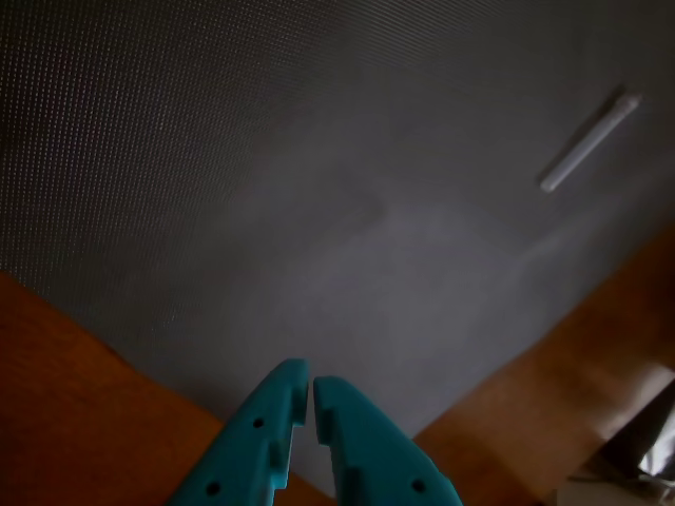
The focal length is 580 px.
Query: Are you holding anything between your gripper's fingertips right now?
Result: No, there is nothing between my fingertips.
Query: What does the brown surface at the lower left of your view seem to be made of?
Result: It seems to be made of wood.
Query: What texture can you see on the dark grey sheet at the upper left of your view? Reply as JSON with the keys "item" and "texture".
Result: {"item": "dark grey sheet", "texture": "fine grid of tiny dots, like a woven mesh"}
Query: What is the depth value of point x=140, y=162?
Result: Somewhere near 15.2 centimetres.
